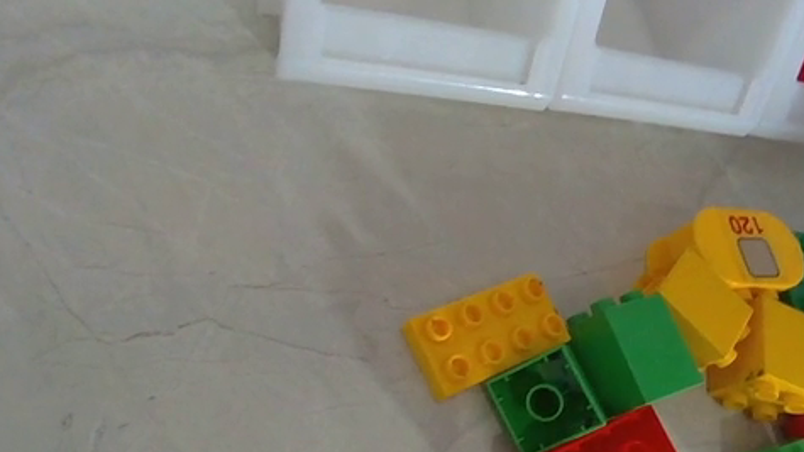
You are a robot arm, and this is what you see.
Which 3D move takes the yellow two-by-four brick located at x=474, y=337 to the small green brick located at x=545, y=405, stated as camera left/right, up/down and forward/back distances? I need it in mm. right by 25, down by 24, back by 7
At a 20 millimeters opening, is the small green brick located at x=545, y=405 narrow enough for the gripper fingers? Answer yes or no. No.
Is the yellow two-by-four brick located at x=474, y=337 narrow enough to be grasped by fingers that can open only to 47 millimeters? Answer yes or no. Yes.
